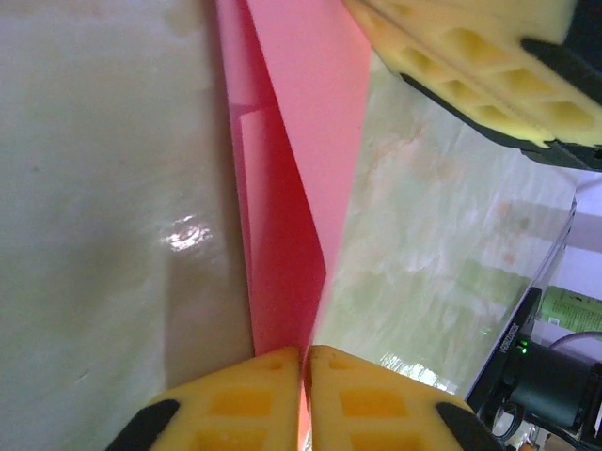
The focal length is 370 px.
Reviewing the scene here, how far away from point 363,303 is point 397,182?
4.0 cm

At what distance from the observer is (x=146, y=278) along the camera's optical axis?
0.197 feet

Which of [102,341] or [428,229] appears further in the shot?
[428,229]

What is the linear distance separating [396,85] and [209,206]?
0.07 meters

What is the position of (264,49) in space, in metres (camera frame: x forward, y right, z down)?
(0.061, -0.006, -0.029)

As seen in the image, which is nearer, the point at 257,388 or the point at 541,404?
the point at 257,388

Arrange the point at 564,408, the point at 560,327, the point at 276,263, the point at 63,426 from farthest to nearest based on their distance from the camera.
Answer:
the point at 560,327 > the point at 564,408 > the point at 276,263 > the point at 63,426

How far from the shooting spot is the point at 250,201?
0.07m

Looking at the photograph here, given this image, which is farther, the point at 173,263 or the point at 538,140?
the point at 538,140

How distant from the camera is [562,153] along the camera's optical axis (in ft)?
0.28

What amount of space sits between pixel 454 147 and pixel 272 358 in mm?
108

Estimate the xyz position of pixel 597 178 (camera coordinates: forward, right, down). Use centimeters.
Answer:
(51.6, 41.9, -6.5)

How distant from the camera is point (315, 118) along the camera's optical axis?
2.93 inches

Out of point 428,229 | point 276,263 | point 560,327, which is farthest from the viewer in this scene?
point 560,327

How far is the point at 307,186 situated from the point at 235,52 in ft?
0.10

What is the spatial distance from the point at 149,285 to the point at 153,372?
0.057ft

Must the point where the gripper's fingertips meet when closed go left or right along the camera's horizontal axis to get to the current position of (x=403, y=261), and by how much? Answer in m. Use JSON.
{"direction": "right", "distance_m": 0.036}

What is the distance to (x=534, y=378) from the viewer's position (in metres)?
0.32

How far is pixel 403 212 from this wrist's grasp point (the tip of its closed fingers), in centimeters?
5.5

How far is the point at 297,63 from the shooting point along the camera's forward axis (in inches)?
2.67

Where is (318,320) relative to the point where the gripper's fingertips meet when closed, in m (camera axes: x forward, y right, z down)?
(0.005, 0.004, -0.004)

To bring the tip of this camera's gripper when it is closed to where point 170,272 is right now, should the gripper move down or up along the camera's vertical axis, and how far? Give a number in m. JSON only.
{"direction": "up", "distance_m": 0.022}

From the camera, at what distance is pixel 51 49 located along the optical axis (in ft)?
0.14

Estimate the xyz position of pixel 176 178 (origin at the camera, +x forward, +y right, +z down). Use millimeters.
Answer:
(60, -20, -7)

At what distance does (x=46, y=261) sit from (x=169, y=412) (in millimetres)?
31

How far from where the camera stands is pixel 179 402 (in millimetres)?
64

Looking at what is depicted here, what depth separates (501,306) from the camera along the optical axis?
1.000 ft
